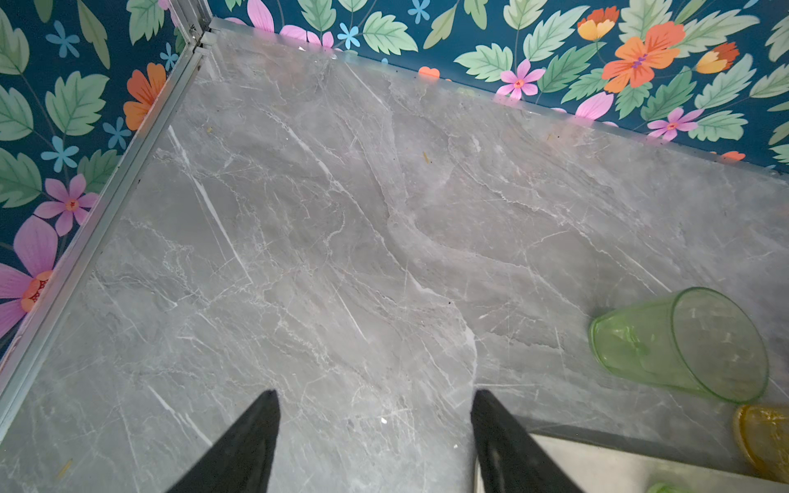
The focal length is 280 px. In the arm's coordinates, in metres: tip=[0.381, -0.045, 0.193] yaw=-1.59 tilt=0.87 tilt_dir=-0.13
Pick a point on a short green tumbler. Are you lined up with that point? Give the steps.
Short green tumbler: pixel (680, 356)
Going straight down, the gripper lands at: (351, 385)
Error right in the image ≈ 0.246 m
Error up in the image ≈ 0.018 m
Image right, in the arm's axes = (cos(yaw), sin(yaw)) = (cos(-1.59), sin(-1.59)) = (-0.019, -1.000)
Image up, in the arm's axes = (-sin(yaw), cos(yaw)) = (1.000, -0.019)
Move = error right × image right + error up × image up = 0.246 × (-0.019, -1.000) + 0.018 × (1.000, -0.019) = (0.013, -0.246) m
Goal = tip + move = (0.381, -0.045) + (0.013, -0.246) = (0.394, -0.291) m
Distance to move = √(0.013² + (-0.246)²) = 0.246 m
Lined up (within 0.02 m)? 0.246 ≥ 0.02, so no
